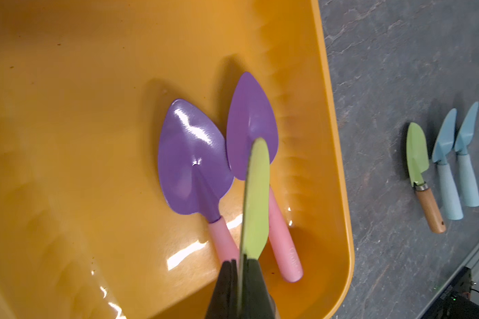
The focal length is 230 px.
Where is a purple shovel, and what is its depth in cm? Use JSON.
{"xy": [196, 178], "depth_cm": 22.0}
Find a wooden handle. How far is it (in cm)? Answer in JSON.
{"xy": [429, 204], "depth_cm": 39.8}
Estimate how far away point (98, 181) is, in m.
0.188
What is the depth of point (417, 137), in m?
0.391
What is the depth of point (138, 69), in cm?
19.3
